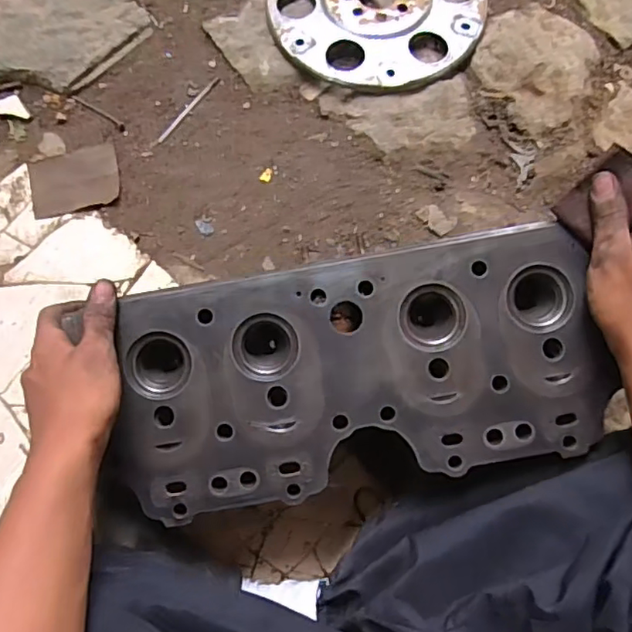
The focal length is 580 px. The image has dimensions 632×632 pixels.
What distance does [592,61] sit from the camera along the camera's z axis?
684mm

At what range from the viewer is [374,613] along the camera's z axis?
402 mm

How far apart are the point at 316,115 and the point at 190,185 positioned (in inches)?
6.62

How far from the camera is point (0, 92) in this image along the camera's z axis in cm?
68.0

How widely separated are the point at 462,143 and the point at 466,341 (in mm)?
315

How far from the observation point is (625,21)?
2.316 ft

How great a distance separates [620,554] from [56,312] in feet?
1.39

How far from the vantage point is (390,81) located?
664 millimetres

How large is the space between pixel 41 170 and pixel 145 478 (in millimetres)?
403

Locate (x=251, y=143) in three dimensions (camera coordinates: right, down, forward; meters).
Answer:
(-0.074, -0.199, 0.664)

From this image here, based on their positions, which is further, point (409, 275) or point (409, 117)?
point (409, 117)

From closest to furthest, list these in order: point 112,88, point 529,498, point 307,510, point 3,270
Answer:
point 529,498, point 307,510, point 3,270, point 112,88

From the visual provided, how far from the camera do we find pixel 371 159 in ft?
2.13

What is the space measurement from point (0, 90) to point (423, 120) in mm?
497

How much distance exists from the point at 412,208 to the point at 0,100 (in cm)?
49.4

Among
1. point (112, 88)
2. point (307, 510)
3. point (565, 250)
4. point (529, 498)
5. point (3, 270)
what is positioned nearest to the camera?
point (529, 498)

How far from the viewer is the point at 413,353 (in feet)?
1.43

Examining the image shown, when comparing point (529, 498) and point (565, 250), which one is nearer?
point (529, 498)

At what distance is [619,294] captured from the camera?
0.39 metres

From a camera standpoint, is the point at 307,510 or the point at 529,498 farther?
the point at 307,510

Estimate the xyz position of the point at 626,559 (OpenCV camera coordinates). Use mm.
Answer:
(184, 144, 338)

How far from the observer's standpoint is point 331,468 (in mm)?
557

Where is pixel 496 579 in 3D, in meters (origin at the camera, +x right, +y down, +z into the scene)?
(0.119, 0.175, 0.379)
